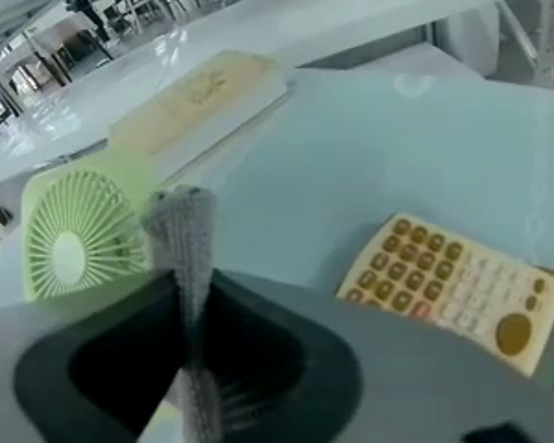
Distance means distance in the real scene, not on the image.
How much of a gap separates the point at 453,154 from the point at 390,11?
389mm

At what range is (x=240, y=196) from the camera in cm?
24.6

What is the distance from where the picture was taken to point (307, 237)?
206 millimetres

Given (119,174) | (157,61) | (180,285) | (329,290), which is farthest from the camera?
(157,61)

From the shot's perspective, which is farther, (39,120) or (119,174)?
(39,120)

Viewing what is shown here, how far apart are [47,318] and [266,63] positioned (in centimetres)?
31.3

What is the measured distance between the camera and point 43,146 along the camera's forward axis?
0.54m

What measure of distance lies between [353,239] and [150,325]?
145 millimetres

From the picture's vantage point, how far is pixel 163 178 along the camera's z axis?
281 millimetres

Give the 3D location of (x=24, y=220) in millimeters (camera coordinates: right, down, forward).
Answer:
(-191, 14, 165)

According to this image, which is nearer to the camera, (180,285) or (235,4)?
(180,285)

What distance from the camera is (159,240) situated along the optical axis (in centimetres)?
9.9

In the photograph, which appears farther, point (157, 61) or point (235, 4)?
point (235, 4)

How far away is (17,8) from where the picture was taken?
17.07 inches

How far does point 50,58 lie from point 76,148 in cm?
189.1

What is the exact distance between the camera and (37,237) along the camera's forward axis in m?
0.16

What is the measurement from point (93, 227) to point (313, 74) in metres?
0.30

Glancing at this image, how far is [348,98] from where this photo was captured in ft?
0.90

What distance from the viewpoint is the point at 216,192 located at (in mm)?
256

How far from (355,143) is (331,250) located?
10.0 cm

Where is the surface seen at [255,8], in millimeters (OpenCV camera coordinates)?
(-29, -619, 664)

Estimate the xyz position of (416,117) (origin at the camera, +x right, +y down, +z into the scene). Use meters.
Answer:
(0.125, -0.082, 0.230)

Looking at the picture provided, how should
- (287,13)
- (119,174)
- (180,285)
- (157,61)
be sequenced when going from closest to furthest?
(180,285), (119,174), (287,13), (157,61)
